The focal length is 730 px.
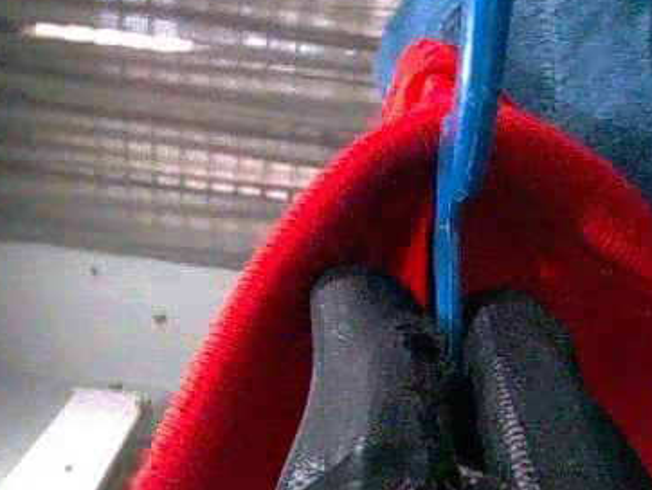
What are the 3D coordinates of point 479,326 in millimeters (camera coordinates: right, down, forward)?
(18, 10, 84)

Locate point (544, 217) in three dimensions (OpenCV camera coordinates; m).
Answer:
(0.034, -0.004, 0.108)

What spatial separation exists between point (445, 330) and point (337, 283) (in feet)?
0.048

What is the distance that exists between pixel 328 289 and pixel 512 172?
0.109ft

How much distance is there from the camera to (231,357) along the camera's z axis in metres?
0.090

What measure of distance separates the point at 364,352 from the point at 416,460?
1.5 cm

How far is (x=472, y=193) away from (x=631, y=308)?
0.161 ft

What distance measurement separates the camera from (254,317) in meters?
0.091

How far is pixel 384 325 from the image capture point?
7.8 cm

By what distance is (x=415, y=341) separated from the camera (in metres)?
0.075

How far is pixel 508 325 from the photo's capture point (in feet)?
0.269

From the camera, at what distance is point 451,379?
0.240 feet

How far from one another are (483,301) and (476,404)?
1.9cm

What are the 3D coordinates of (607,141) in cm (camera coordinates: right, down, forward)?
(5.4, -2.0, 13.3)

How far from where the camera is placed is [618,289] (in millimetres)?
117

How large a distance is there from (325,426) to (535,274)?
5.8 cm

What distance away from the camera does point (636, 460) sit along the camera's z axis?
62 mm

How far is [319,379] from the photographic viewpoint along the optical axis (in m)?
0.073
